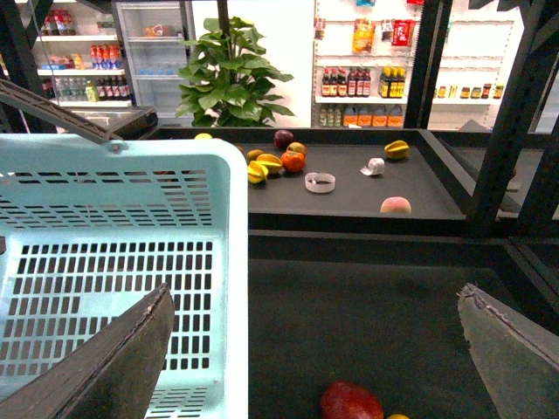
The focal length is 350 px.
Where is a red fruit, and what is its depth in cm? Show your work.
Position in the image: (351, 401)
Endpoints: (320, 399), (377, 399)
Apparent span = 377 - 320 = 57 px
Physical span ~ 8.1 cm
Distance = focal length * physical span / apparent span = 350 * 8.1 / 57 = 49.7 cm
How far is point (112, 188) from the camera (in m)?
0.362
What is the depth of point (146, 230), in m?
0.471
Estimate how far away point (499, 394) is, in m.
0.084
